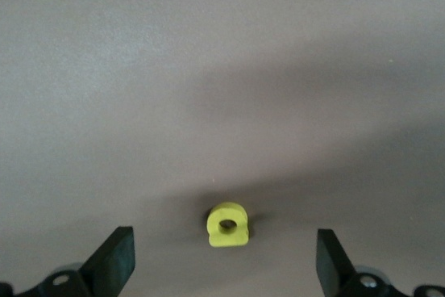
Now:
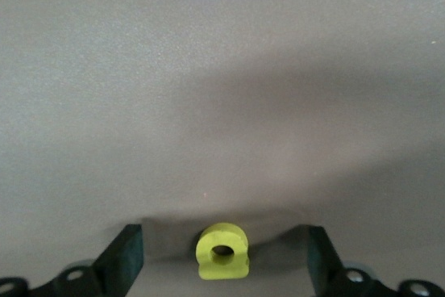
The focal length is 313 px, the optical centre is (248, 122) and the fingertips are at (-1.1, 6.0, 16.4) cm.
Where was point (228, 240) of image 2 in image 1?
[232, 215]
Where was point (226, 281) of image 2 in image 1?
[231, 247]
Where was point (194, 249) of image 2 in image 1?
[205, 223]
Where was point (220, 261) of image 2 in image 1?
[226, 232]
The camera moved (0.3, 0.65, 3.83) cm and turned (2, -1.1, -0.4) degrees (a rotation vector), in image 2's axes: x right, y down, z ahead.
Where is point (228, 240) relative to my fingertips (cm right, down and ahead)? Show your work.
Same point in image 1: (232, 215)
Lens distortion: small
With the camera's turn undone = (232, 215) rotated by (-2, 1.1, 0.4) degrees = (237, 227)
Parallax in y = 227 - 240 = -13 px
Pixels from centre = 227 - 122 = 105 px
Depth = (focal length · move down - pixels from centre · move ahead) / parallax = (313 · 0.65 - 105 · 3.83) / (-13) = (203.45 - 402.15) / (-13) = -198.7 / (-13) = 15.3 cm
Right of the camera = (x - centre x) · depth / focal length = (228 - 248) · 15.3 / 313 = -1.0 cm
Down from the camera = (y - centre y) · depth / focal length = (240 - 122) · 15.3 / 313 = 5.8 cm
From the fingertips = (right, down, depth) - fingertips = (-1.0, 5.8, 15.3) - (-1.1, 6.0, 16.4) = (0.1, -0.2, -1.1) cm
Between the fingers? yes
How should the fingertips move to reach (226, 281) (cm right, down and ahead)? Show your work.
Same point in image 1: (231, 247)
Lens distortion: small
With the camera's turn undone = (231, 247) rotated by (-2, 1.1, 0.4) degrees = (236, 260)
Parallax in y = 260 - 281 = -21 px
Pixels from centre = 260 - 122 = 138 px
Depth = (focal length · move down - pixels from centre · move ahead) / parallax = (313 · 0.65 - 138 · 3.83) / (-21) = (203.45 - 528.54) / (-21) = -325.09 / (-21) = 15.5 cm
Right of the camera = (x - centre x) · depth / focal length = (226 - 248) · 15.5 / 313 = -1.1 cm
Down from the camera = (y - centre y) · depth / focal length = (281 - 122) · 15.5 / 313 = 7.9 cm
From the fingertips = (right, down, depth) - fingertips = (-1.1, 7.9, 15.5) - (-1.1, 6.0, 16.4) = (0.0, 1.9, -0.9) cm
Between the fingers? no
